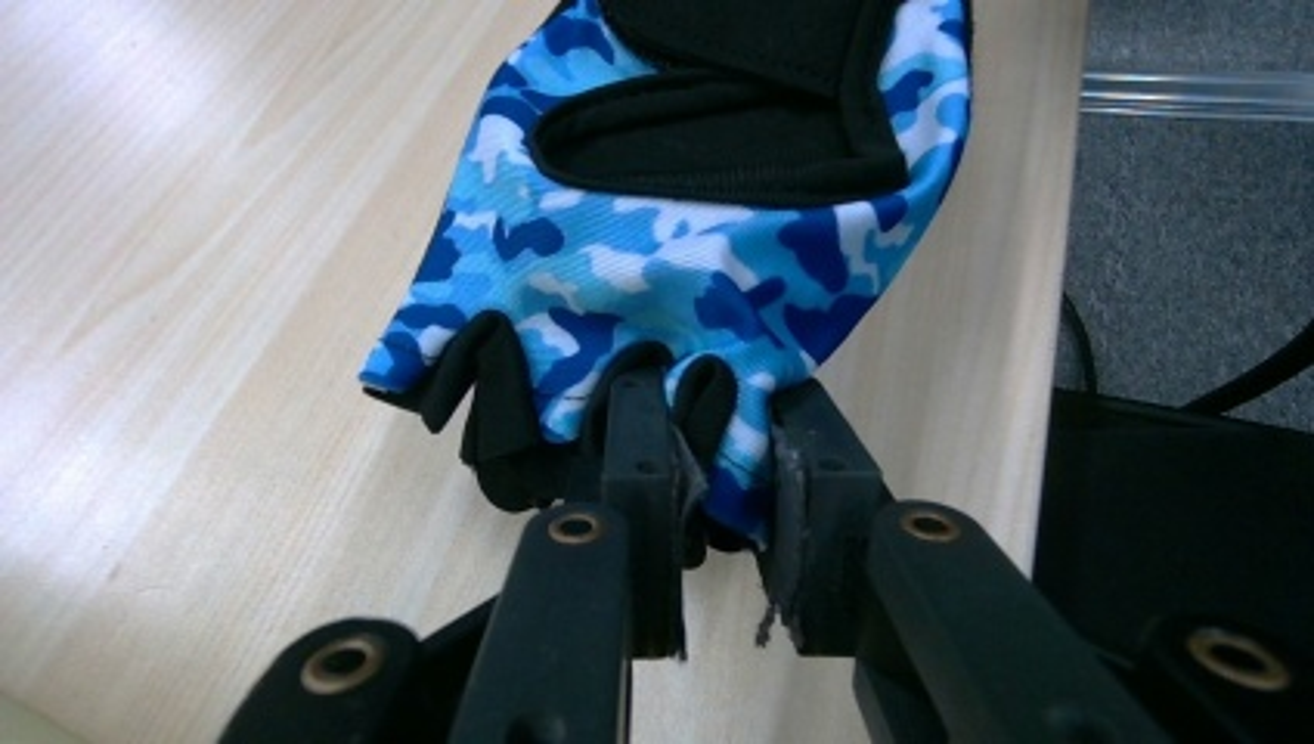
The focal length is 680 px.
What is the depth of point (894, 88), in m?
0.09
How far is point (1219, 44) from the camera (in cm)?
90.6
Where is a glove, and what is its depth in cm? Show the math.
Location: (708, 156)
Opposite edges: (470, 137), (863, 313)
Span in pixels = √((863 − 470)² + (313 − 137)²) = 431 px
True span ≈ 5.9 cm
Distance from the camera = focal length × true span ÷ span in pixels = 680 × 5.9 ÷ 431 = 9.3 cm
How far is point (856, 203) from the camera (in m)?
0.08
